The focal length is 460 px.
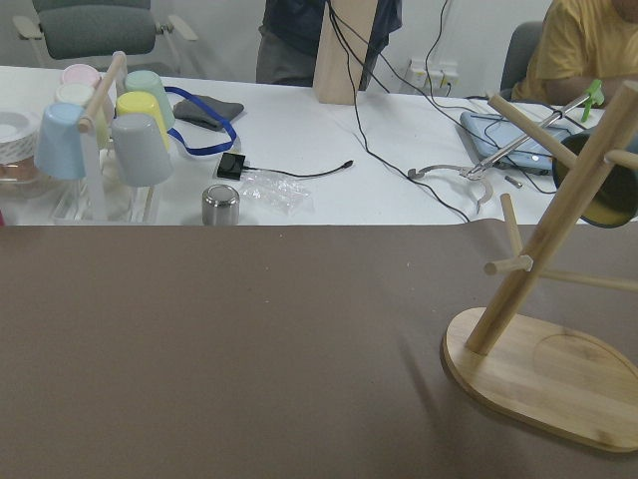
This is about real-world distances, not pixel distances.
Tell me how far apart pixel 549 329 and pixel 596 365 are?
58mm

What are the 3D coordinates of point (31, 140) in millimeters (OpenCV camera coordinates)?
(-398, -141, 638)

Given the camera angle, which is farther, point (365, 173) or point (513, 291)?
point (365, 173)

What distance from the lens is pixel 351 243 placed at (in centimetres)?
59.8

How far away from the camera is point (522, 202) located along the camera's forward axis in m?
0.985

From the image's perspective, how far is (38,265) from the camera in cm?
47.8

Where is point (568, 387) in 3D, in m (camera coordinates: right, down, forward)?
(0.249, 0.145, 0.462)

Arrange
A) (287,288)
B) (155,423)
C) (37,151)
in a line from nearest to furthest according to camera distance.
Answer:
(155,423) < (287,288) < (37,151)

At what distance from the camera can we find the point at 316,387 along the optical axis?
1.399 ft

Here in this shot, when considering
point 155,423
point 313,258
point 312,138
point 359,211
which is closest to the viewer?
point 155,423

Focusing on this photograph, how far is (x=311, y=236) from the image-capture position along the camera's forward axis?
0.597m

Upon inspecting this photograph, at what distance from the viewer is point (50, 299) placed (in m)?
0.448

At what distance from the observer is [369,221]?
822 millimetres

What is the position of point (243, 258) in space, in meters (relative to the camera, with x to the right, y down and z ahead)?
(-0.089, 0.019, 0.542)

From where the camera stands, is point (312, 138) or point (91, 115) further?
point (312, 138)

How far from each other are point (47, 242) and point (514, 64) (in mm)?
1807

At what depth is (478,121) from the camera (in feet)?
3.979

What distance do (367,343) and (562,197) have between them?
229 millimetres

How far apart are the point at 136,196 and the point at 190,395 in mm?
403

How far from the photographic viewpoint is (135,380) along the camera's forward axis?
400mm

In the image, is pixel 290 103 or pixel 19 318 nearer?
pixel 19 318

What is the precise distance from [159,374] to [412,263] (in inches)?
12.92

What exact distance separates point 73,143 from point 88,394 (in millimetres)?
350
